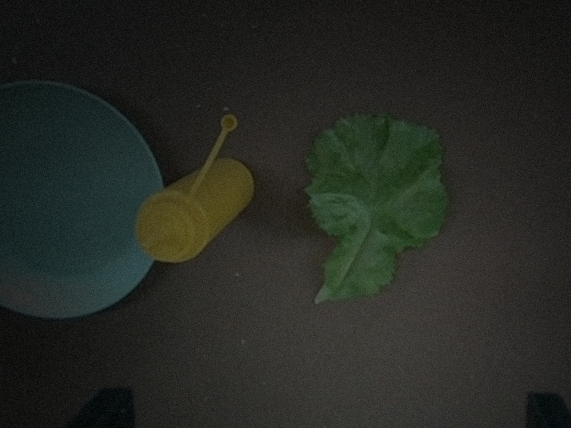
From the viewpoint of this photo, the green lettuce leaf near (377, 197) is 543 millimetres away.
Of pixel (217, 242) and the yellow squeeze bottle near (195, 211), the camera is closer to the yellow squeeze bottle near (195, 211).
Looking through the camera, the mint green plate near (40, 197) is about 598 millimetres away.
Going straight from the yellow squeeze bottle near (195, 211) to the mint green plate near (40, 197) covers 224 millimetres.
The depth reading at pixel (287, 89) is 546 millimetres.
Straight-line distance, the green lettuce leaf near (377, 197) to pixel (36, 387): 354 millimetres.
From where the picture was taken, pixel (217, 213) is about 464 millimetres away.
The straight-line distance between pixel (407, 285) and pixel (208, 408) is 212 millimetres.
